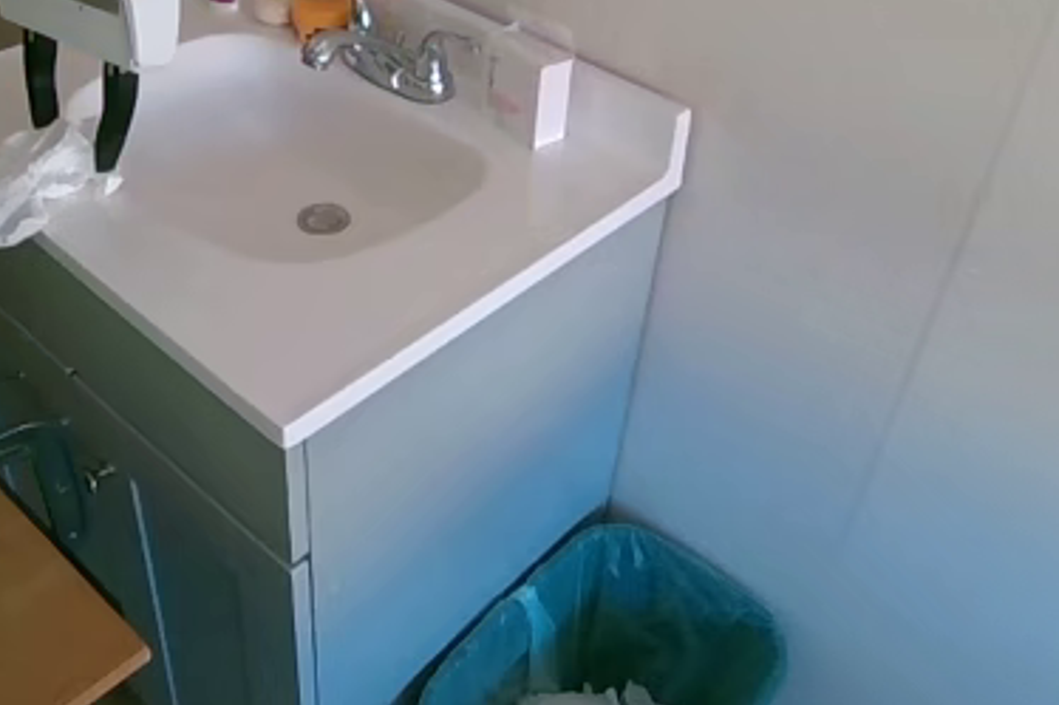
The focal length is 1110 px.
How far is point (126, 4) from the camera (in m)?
0.838
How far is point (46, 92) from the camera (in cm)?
95.8
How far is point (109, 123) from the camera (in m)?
0.903
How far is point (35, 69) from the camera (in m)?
0.949
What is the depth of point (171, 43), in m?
0.868
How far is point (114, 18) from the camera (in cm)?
85.8
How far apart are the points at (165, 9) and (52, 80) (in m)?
0.165
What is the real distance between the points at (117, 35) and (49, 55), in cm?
12.1
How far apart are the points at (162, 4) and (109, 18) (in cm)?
4.6
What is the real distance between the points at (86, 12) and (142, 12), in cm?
6.8
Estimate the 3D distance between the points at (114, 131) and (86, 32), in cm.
8.3
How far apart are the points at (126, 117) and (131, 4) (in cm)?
11.4
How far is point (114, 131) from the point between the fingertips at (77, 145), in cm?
5.9
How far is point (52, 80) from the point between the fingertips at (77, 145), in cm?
6.2
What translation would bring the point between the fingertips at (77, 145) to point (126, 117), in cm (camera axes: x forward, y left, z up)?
-3.8, -5.2, 2.1
